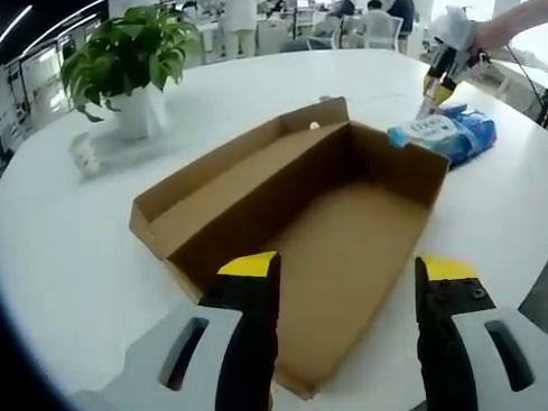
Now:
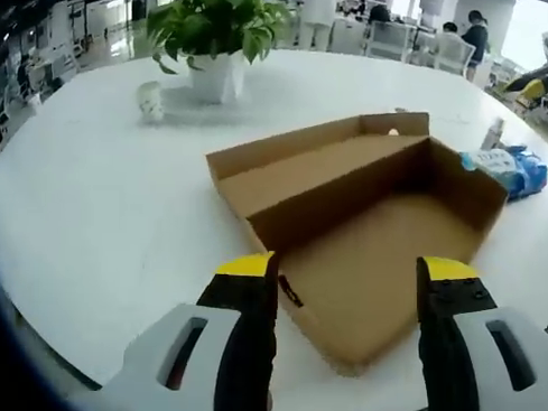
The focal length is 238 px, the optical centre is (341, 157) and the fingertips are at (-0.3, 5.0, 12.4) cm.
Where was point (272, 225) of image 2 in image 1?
[200, 255]
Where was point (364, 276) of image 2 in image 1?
[309, 283]
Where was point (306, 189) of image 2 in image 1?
[225, 209]
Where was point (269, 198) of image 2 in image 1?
[192, 229]
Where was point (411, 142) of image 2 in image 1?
[330, 132]
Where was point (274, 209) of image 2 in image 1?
[195, 239]
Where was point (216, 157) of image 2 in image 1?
[143, 199]
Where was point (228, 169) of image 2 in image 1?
[157, 208]
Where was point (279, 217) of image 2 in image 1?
[203, 246]
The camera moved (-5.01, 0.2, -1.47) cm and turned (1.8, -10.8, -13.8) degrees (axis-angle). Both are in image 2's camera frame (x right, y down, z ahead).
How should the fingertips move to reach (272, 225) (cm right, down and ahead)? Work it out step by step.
In image 1: (200, 255)
Lens distortion: too large to triangulate
Estimated depth ≈ 21.4 cm
Right of the camera ≈ -6.6 cm
Down from the camera ≈ 6.5 cm
Offset = (right, down, depth) - fingertips = (-6.6, 6.5, 21.4) - (-0.3, 5.0, 12.4) = (-6.3, 1.5, 9.0) cm
Between the fingers? no
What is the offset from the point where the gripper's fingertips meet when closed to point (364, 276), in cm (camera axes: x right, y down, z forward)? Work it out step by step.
In image 1: (309, 283)
Lens distortion: too large to triangulate
Estimated depth ≈ 24.4 cm
Right of the camera ≈ 2.6 cm
Down from the camera ≈ 13.4 cm
Offset = (right, down, depth) - fingertips = (2.6, 13.4, 24.4) - (-0.3, 5.0, 12.4) = (2.9, 8.4, 12.0) cm
Between the fingers? no
